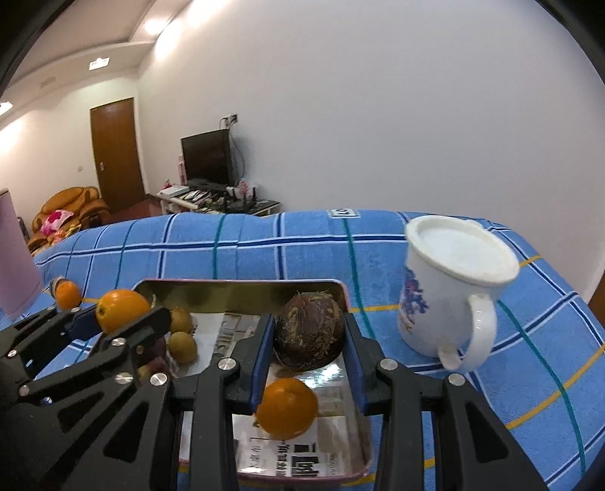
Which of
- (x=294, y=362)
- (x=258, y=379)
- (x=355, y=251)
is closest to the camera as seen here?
(x=258, y=379)

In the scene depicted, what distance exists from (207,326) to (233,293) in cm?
4.5

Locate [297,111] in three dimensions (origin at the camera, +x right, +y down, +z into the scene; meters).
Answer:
(-0.048, -0.877, 1.163)

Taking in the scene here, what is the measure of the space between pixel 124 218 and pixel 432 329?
406.8cm

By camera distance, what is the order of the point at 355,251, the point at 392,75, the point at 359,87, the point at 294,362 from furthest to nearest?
the point at 359,87, the point at 392,75, the point at 355,251, the point at 294,362

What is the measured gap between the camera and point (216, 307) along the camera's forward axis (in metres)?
0.212

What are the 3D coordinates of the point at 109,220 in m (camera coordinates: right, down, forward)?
(-2.723, -0.564, 2.352)

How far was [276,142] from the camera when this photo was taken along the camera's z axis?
1356 mm

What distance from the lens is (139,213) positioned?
2.953 m

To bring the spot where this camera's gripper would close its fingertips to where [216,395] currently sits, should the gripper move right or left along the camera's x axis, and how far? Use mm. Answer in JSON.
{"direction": "left", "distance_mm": 29}

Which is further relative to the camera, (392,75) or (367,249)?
(392,75)

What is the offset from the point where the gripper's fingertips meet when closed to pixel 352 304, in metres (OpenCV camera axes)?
(0.047, 0.008, 0.102)

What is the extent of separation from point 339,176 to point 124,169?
4.042 meters

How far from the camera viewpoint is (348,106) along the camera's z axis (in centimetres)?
97.7

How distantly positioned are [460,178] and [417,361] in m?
0.983

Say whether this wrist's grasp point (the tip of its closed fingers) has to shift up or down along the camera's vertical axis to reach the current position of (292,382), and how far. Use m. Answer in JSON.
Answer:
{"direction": "down", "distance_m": 0.037}

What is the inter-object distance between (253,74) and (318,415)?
1.785 meters

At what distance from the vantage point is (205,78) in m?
1.457

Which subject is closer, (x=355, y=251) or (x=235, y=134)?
(x=355, y=251)

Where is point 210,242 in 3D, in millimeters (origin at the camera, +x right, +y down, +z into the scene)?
(-112, -21, 260)

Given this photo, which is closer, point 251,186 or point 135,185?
point 251,186

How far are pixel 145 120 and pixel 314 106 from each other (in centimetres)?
334.9

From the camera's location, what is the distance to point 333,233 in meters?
0.258

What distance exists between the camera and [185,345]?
16.1cm

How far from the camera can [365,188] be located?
114.5 cm

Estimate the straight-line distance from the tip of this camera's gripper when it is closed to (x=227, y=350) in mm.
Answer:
95

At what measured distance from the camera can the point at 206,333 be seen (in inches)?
7.71
